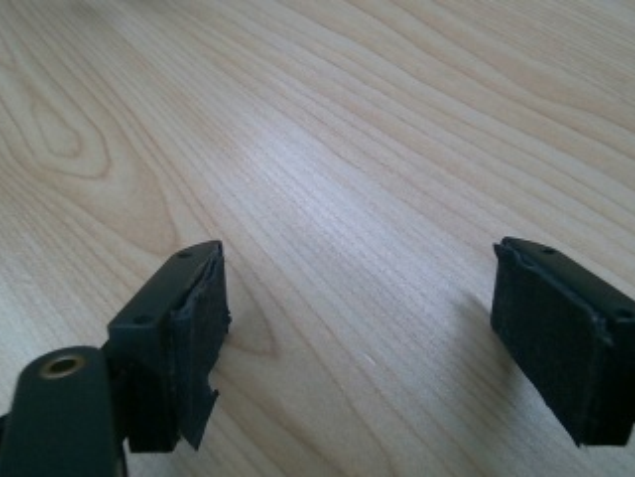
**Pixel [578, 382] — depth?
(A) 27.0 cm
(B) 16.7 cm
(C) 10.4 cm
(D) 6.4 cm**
D

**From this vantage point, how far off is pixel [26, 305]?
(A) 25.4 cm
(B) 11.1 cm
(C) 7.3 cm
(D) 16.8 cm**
B

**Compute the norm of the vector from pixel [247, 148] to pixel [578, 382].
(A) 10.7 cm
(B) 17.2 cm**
A

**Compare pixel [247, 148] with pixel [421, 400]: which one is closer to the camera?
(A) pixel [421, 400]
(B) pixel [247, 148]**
A

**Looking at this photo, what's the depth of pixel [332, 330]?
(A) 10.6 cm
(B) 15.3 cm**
A

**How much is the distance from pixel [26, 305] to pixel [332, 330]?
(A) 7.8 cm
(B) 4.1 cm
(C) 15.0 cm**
A

